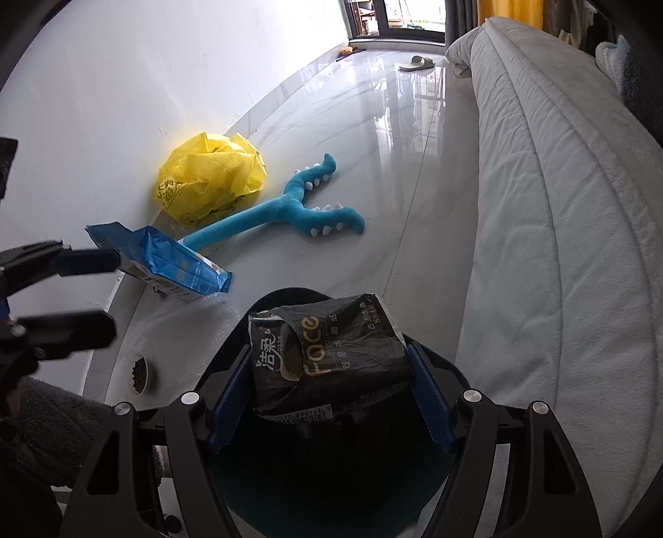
Operator: camera to the spot at (185, 411) distance pls
Robot: About 6.3 cm.
Operator: Distance of the spot at (422, 165) from the lens?
Robot: About 62.9 cm.
Operator: I'm wondering how far the spot at (150, 133) is from the spot at (185, 411).
Robot: About 83.0 cm.
Operator: Guess how far the spot at (277, 82) is from the lens.
Robot: About 90.8 cm.
